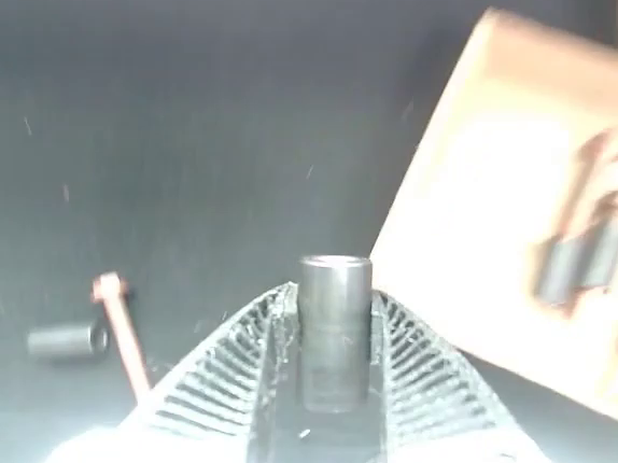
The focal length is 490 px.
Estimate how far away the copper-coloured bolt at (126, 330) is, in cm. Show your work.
Actual span: about 6.5 cm
Edge pixels: (102, 274), (149, 383)
Span in the image = sqrt((149 - 102)^2 + (383 - 274)^2) = 119 px
Distance = focal length * actual span / span in the image = 490 * 6.5 / 119 = 26.8 cm
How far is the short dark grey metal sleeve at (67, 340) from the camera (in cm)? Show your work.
Actual span: about 1.8 cm
Edge pixels: (66, 325), (69, 358)
Span in the image = sqrt((69 - 66)^2 + (358 - 325)^2) = 33 px
Distance = focal length * actual span / span in the image = 490 * 1.8 / 33 = 26.7 cm
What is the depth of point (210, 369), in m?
0.093
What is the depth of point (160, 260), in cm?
27.0
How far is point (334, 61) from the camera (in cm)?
27.7
